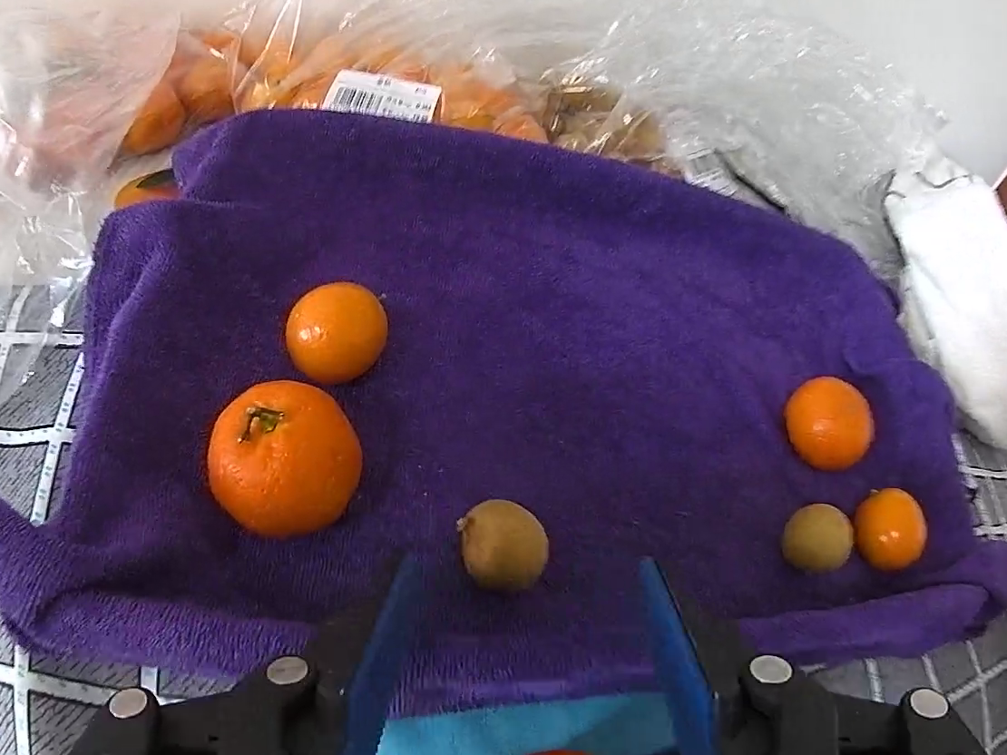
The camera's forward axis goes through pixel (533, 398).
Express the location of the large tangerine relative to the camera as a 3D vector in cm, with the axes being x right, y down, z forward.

(-5.9, 0.9, 12.6)

